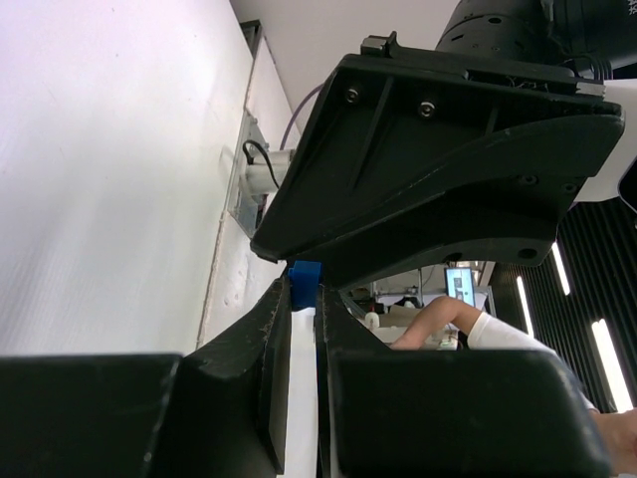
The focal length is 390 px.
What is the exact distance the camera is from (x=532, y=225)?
0.169 m

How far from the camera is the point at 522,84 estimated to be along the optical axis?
13.8 centimetres

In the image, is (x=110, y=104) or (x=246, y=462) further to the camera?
(x=110, y=104)

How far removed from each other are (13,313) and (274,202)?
21.7 centimetres

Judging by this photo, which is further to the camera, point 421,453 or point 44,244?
point 44,244

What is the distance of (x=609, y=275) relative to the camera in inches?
124.88

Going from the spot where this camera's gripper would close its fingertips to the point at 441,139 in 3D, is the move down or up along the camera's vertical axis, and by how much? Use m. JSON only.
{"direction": "up", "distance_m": 0.055}

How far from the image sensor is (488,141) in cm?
12.7

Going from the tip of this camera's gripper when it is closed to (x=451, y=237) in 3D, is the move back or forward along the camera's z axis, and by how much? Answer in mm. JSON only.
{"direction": "forward", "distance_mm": 20}

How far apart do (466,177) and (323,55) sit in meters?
0.728

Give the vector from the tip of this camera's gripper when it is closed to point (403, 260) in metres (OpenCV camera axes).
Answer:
(0.041, -0.010, 0.016)

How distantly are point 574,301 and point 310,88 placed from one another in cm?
364.3

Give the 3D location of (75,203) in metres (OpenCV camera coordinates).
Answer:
(-0.190, -0.028, 0.297)

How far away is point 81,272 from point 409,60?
0.923 ft

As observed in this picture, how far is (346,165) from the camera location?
0.142m

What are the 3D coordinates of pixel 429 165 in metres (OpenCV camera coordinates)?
(0.036, -0.025, 0.131)

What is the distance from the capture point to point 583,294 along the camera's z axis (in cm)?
342.0

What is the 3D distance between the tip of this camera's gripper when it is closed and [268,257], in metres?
0.026

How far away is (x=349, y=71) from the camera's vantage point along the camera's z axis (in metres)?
0.148

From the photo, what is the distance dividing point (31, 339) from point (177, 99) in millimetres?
300

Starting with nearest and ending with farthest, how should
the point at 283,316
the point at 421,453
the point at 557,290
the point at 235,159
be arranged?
the point at 421,453 < the point at 283,316 < the point at 235,159 < the point at 557,290

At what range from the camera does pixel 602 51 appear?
174mm

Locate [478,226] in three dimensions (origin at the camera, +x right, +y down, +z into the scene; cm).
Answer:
(6.9, -0.6, 17.1)

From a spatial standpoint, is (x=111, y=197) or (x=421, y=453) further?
(x=111, y=197)

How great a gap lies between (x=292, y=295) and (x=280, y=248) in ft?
0.076

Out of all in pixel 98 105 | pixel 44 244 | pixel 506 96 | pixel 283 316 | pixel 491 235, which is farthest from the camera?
pixel 98 105

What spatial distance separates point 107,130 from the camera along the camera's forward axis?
336 millimetres
